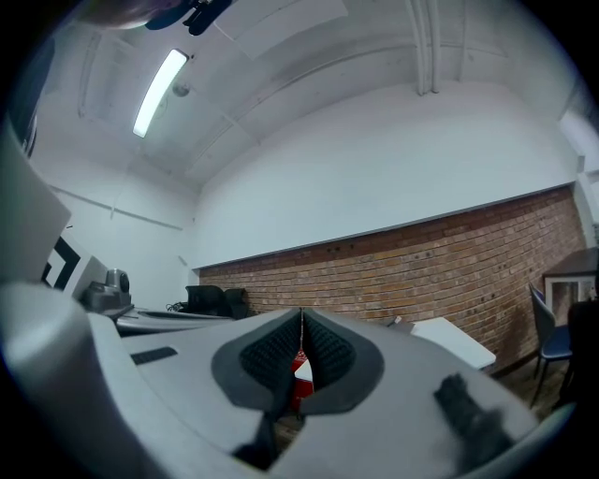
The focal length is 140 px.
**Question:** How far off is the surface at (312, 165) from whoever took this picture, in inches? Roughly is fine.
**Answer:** Roughly 49 in.

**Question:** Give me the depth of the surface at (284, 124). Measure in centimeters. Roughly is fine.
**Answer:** The depth is 164 cm.

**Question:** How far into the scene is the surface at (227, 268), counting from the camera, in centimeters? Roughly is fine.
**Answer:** 177 cm.

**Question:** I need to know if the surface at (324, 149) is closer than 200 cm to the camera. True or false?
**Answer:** True

